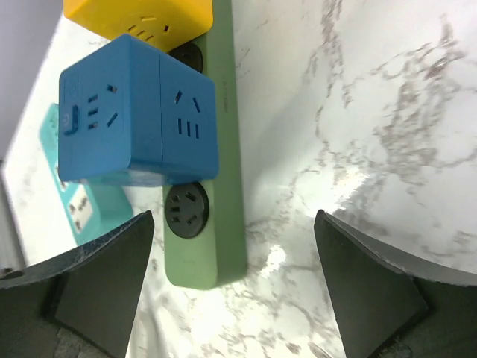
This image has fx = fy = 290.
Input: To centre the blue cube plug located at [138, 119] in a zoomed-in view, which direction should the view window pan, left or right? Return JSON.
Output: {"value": "left"}
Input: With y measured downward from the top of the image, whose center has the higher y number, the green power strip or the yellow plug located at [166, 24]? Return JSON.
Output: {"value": "the green power strip"}
